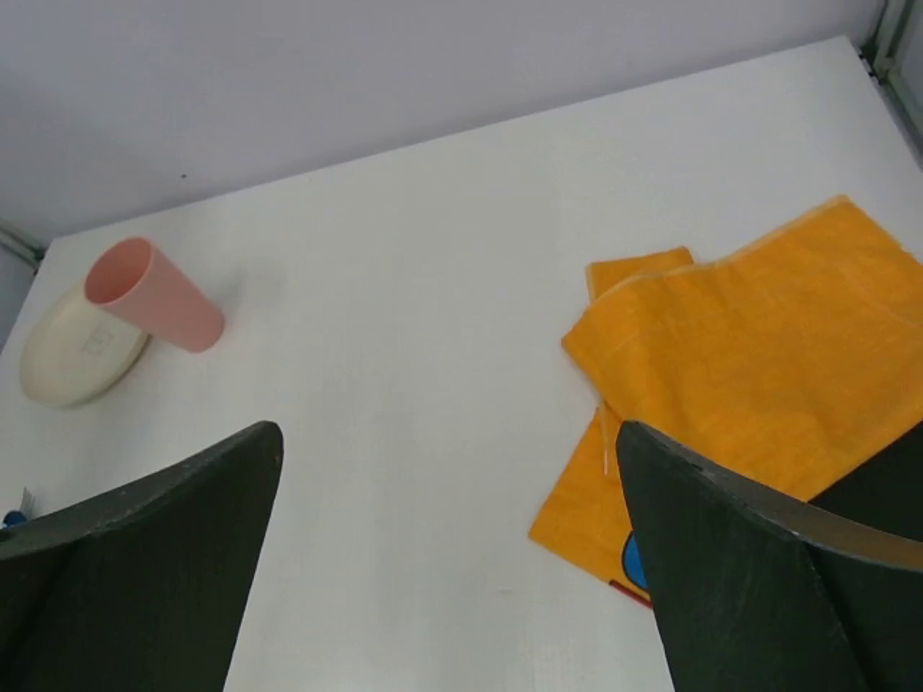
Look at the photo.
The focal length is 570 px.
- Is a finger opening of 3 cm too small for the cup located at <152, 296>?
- Yep.
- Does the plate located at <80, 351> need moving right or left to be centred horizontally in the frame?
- Right.
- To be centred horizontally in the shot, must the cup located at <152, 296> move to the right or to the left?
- Right.
